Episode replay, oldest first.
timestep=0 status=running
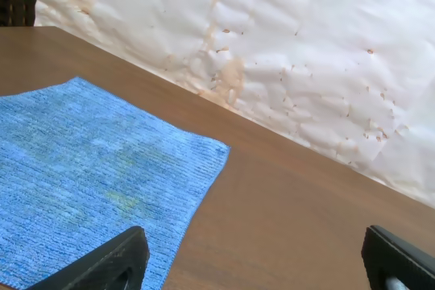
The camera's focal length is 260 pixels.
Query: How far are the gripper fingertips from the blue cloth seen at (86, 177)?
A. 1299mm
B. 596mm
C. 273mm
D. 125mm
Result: C
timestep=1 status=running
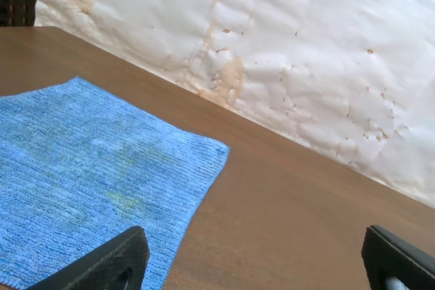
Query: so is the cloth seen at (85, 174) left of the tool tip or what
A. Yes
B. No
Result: A
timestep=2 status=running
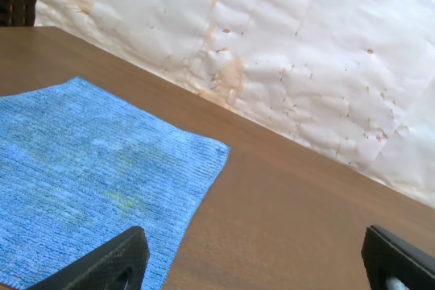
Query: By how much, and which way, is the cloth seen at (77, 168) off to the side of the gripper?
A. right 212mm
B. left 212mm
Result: B
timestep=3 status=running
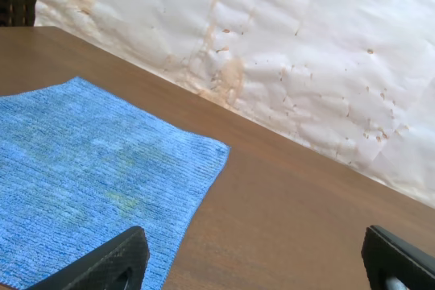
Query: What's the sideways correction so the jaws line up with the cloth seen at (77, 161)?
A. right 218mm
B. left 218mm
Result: B
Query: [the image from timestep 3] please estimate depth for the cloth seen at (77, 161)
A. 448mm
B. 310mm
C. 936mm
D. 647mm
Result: B
